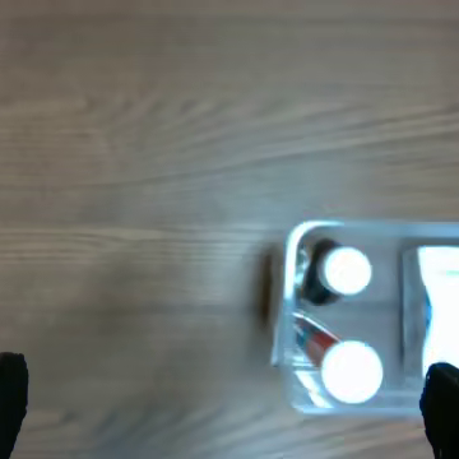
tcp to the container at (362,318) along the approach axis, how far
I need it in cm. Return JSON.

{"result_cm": 23.8}

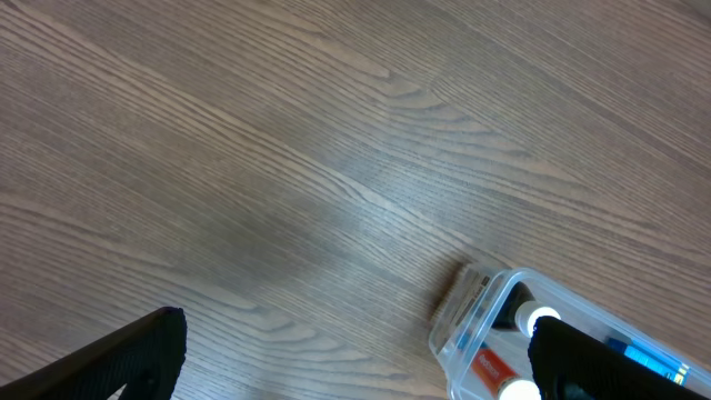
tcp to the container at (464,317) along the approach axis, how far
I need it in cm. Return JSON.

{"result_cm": 18.5}

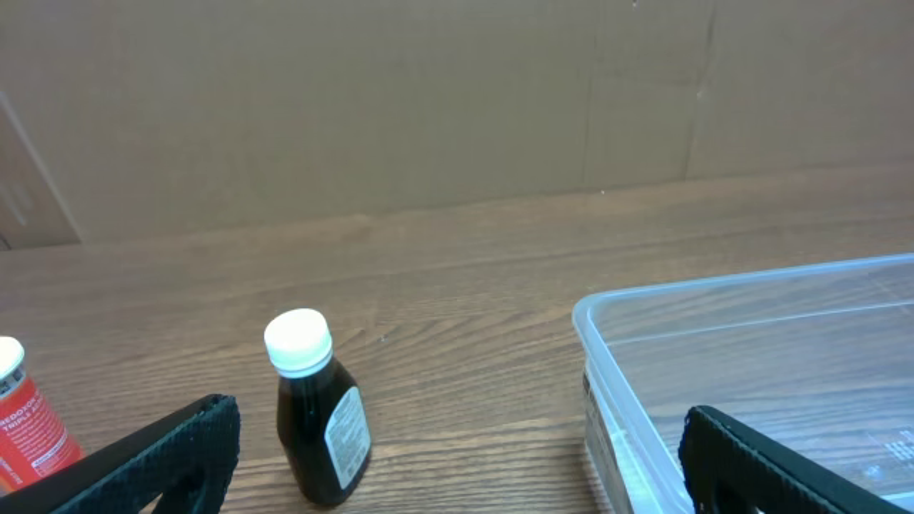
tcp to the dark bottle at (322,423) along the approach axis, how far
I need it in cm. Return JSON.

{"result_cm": 10.1}

